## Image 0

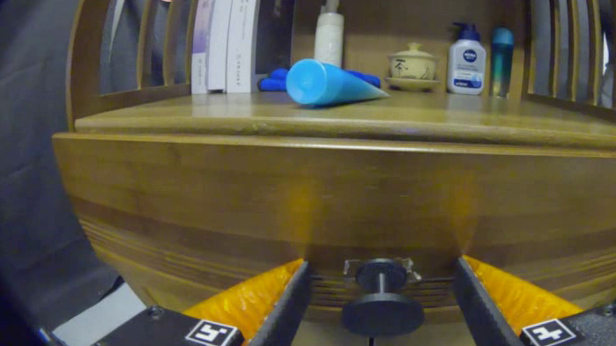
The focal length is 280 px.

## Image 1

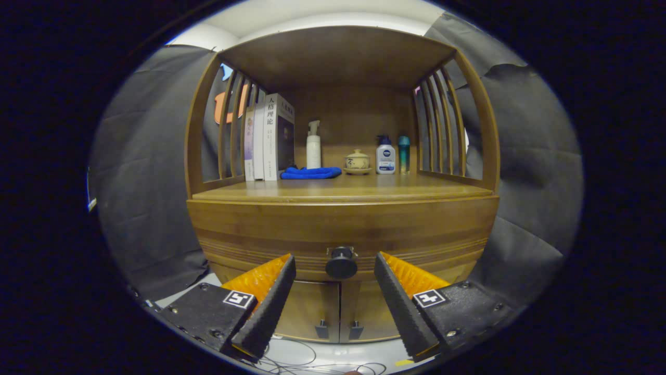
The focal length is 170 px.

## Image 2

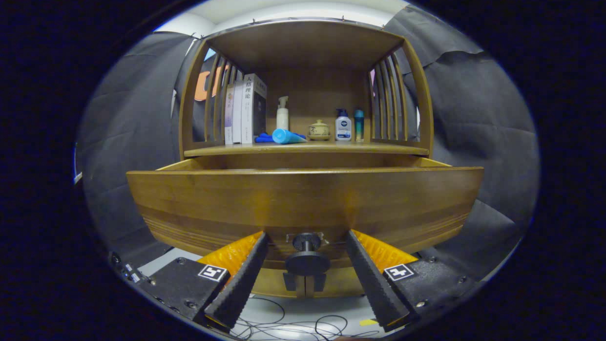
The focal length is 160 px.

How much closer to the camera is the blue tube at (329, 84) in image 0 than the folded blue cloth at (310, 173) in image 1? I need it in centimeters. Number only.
23.4

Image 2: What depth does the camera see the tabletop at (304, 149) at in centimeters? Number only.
25.2

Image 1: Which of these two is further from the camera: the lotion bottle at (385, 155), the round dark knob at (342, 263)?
lotion bottle

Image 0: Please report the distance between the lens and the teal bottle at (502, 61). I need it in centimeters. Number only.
34.7

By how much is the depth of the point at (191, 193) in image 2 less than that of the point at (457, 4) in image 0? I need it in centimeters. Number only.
21.9

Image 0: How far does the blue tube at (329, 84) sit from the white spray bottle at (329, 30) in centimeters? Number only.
27.8

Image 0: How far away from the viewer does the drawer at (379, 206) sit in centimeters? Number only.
12.5

